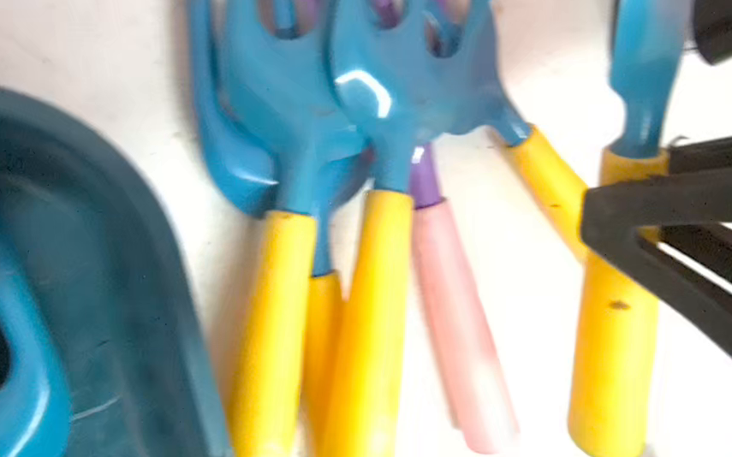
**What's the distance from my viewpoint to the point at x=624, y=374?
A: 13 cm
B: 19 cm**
B

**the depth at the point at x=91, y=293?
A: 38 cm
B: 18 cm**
B

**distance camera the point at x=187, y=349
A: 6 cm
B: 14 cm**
B

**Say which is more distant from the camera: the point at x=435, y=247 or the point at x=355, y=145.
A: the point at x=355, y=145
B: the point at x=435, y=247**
B

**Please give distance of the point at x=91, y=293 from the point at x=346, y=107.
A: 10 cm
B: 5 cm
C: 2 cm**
A

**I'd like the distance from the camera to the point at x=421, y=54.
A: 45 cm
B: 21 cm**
B

